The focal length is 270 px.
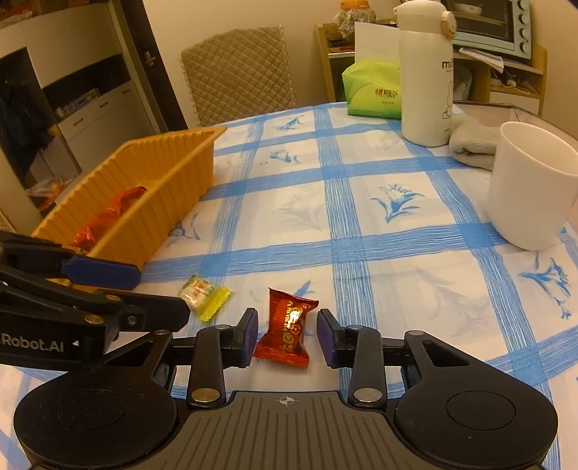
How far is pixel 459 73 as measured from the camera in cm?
78.8

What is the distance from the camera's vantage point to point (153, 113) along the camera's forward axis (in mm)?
2683

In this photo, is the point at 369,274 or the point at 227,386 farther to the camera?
the point at 369,274

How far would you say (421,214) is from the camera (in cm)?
22.5

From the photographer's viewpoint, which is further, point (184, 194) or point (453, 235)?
point (184, 194)

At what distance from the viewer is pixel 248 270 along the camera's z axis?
219 mm

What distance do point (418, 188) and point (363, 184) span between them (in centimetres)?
5.7

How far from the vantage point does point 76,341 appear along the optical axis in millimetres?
70

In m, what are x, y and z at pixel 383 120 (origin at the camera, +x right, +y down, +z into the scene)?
(0.145, -0.178, 0.385)

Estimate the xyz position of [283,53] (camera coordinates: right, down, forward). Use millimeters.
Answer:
(-18, -694, 893)

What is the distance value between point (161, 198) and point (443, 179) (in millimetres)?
284

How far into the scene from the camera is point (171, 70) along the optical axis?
1.103 metres

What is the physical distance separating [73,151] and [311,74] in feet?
6.385

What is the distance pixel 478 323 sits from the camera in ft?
0.471

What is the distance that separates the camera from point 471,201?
0.736ft

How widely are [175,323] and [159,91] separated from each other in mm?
3333

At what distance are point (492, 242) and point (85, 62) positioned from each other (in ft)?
9.793

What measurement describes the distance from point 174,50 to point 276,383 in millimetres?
1422

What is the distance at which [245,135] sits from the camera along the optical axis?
0.437 meters

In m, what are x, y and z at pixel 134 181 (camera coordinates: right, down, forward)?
(-0.244, -0.087, 0.384)

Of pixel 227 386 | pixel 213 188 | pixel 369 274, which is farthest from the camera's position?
pixel 213 188

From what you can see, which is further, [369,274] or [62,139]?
[62,139]

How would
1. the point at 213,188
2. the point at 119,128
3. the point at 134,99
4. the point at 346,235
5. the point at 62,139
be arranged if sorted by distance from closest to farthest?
the point at 346,235 < the point at 213,188 < the point at 62,139 < the point at 119,128 < the point at 134,99
